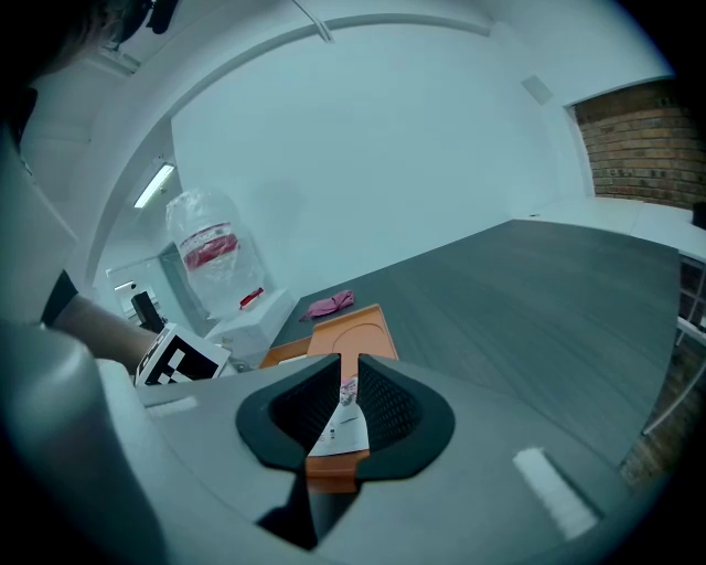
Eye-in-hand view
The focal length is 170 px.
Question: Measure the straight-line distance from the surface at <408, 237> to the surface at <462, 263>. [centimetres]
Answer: I get 25.9 centimetres.

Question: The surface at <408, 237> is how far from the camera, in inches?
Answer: Around 26.5 inches.

